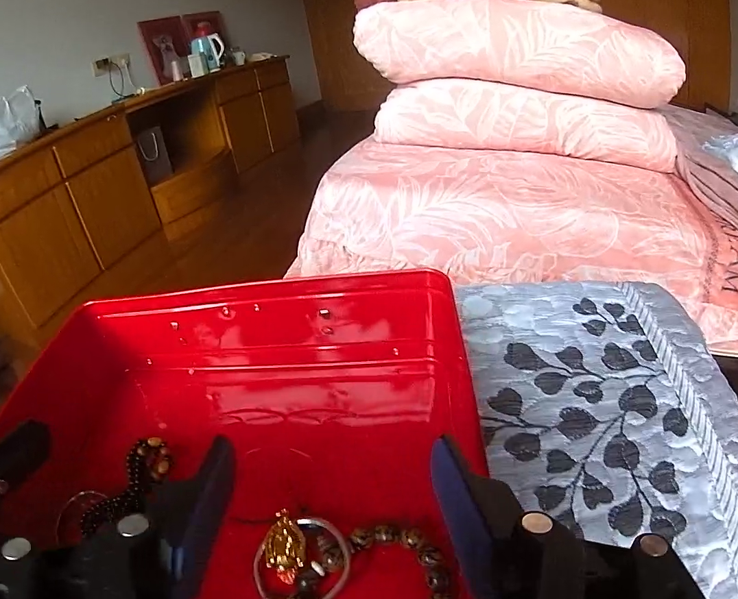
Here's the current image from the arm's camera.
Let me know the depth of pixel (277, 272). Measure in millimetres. Close to 1432 mm.
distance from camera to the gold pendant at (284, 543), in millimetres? I'd say 161 mm.
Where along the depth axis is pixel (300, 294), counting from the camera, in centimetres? Looks like 23.9 cm.
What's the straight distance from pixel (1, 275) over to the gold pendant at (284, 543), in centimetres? Just about 149.7 cm.
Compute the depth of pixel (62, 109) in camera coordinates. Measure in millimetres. It's roughly 1494 mm from the lens.
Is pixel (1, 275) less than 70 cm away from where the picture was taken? no
